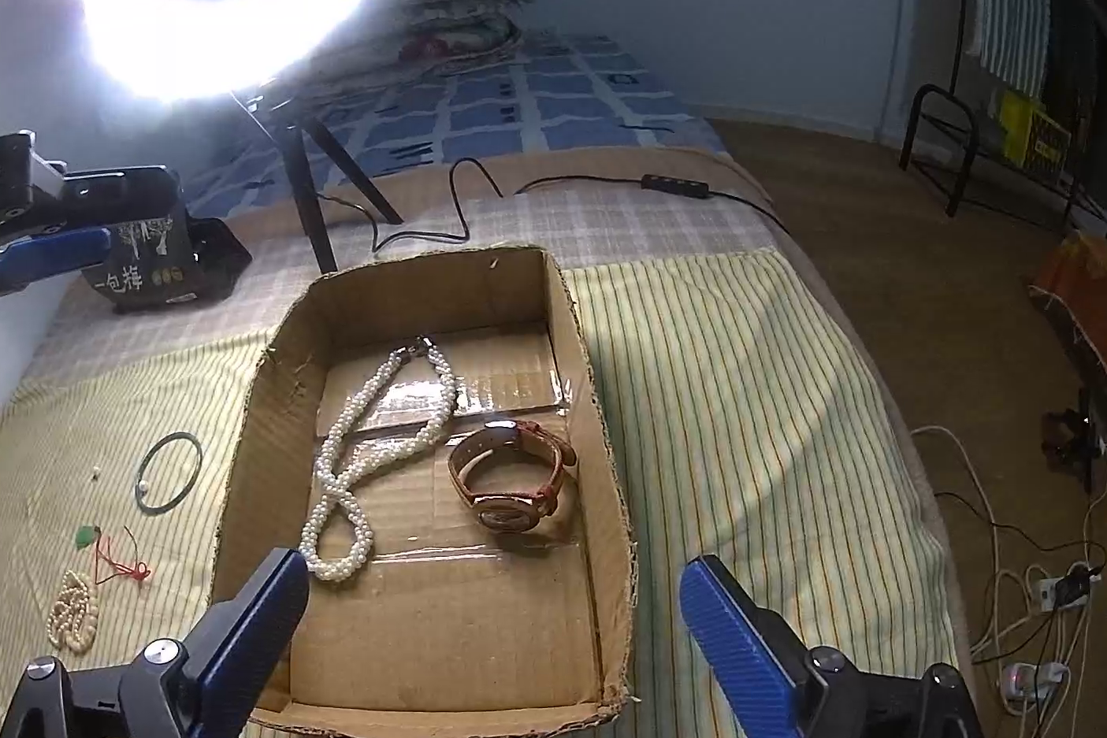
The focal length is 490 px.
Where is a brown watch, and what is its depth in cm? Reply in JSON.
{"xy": [506, 513], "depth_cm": 23.2}
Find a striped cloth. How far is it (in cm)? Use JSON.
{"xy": [751, 434], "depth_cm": 25.4}
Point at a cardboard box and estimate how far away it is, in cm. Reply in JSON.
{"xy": [466, 633], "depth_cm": 21.4}
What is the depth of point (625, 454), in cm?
26.3
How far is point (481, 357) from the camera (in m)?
0.32
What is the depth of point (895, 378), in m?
0.65
